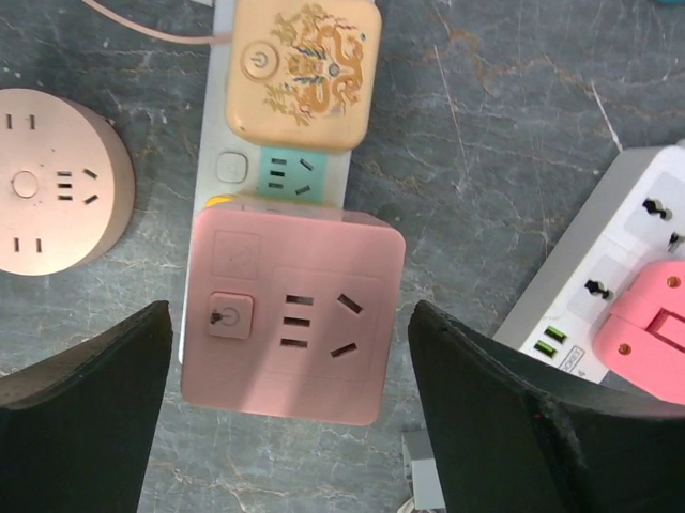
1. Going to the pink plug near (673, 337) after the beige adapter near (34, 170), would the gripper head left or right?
Right
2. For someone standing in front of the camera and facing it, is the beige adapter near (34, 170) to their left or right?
Right
